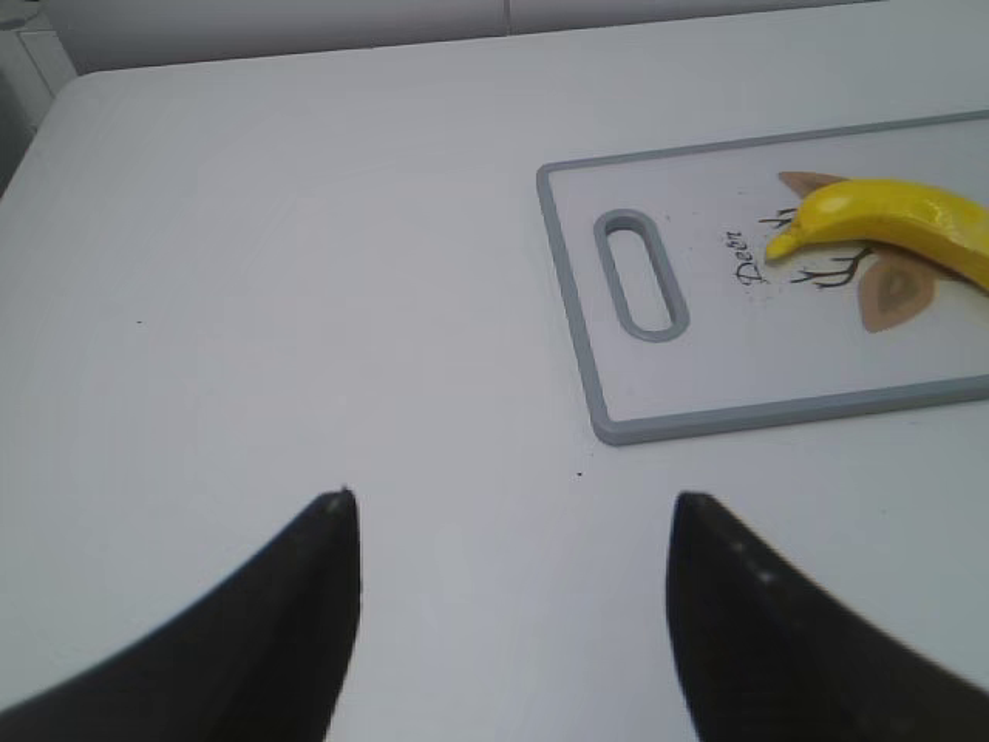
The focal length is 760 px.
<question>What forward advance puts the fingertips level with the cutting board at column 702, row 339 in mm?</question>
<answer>302 mm</answer>
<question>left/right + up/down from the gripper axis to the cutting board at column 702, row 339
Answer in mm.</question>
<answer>111 mm right; 72 mm down</answer>
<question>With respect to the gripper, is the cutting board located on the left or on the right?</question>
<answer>Right</answer>
